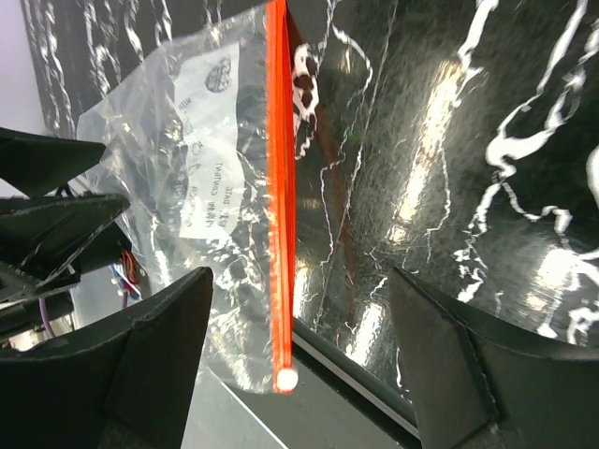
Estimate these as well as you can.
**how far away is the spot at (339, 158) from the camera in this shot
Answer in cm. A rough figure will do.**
23

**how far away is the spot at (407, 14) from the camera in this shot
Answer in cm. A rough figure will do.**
18

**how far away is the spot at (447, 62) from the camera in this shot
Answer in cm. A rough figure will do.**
17

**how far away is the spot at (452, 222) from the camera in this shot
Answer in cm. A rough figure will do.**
20

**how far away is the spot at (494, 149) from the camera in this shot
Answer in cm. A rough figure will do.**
17

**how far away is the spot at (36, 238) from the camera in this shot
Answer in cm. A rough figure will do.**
25

